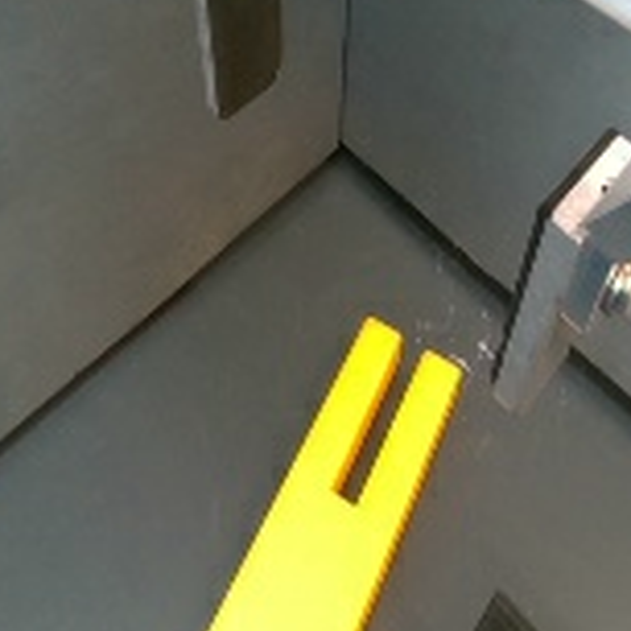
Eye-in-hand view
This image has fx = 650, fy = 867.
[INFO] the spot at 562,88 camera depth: 34.0cm
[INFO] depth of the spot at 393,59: 39.3cm
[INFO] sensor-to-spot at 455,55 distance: 37.2cm
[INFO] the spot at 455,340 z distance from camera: 34.8cm
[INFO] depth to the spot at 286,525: 27.8cm
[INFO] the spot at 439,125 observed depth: 37.7cm
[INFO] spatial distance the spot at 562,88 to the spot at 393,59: 10.2cm
